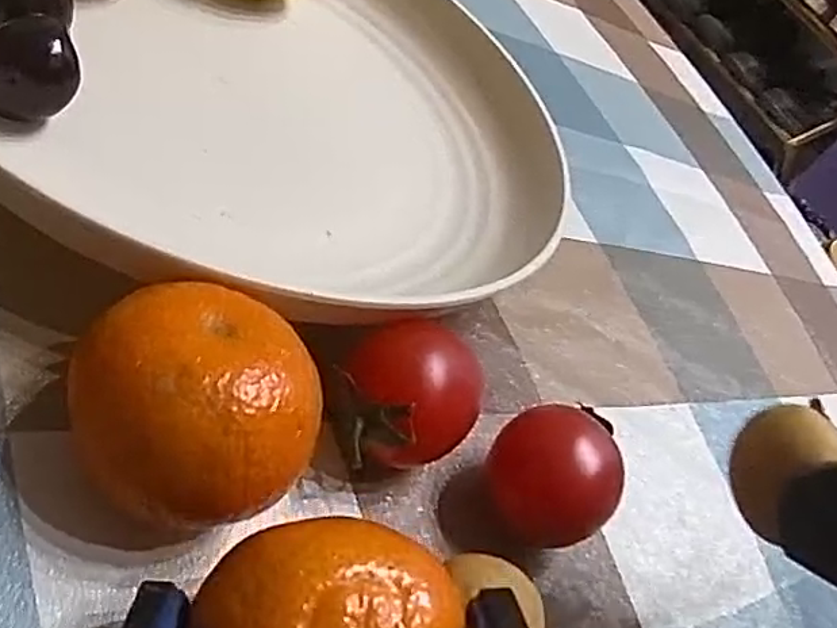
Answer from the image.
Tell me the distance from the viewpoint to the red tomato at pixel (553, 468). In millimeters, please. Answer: 175 millimeters.
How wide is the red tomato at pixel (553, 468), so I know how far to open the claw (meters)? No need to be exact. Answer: 0.03 meters.
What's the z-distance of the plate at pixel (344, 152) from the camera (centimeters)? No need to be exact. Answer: 24 centimeters.
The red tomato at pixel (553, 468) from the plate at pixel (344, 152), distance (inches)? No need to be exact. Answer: 5 inches.
